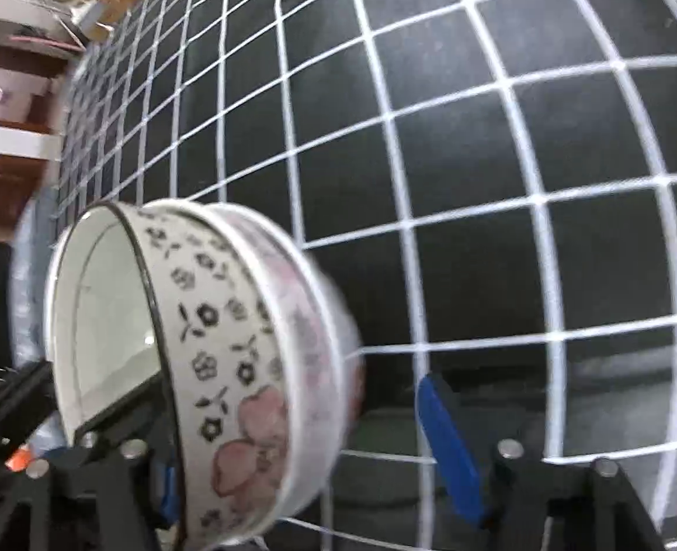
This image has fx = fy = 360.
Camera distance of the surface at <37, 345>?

Around 53cm.

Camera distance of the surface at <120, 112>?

Around 29cm.

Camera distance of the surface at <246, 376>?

Around 8cm.

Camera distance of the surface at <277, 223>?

Around 17cm.

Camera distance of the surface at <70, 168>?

Around 38cm.

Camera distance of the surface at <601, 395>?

Around 10cm.

